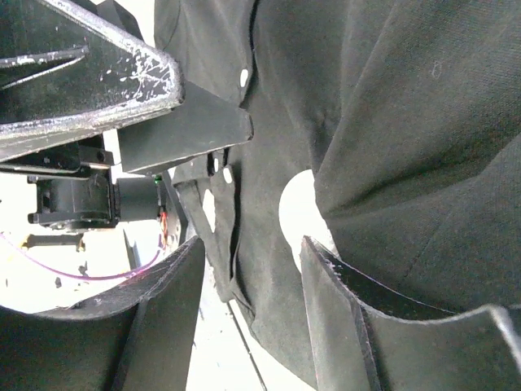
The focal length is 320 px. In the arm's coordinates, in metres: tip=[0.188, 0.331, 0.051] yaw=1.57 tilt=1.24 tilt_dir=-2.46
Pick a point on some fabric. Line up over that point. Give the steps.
Fabric: at (387, 97)
Where the gripper would land: (308, 236)
Offset right in the picture ≈ 0.054 m
Offset up in the picture ≈ 0.058 m
Picture right, in the arm's axes = (cos(yaw), sin(yaw)) = (cos(1.57), sin(1.57)) = (0.001, 1.000)
Picture up, in the arm's axes = (-sin(yaw), cos(yaw)) = (-1.000, 0.001)
Move = offset right × picture right + offset up × picture up = 0.054 × (0.001, 1.000) + 0.058 × (-1.000, 0.001) = (-0.058, 0.054) m
New position = tip + move = (0.188, 0.331) + (-0.058, 0.054) = (0.130, 0.385) m
Distance to move = √((-0.058)² + 0.054²) = 0.079 m
Lined up before the move (within 0.02 m)? 0.079 ≥ 0.02, so no
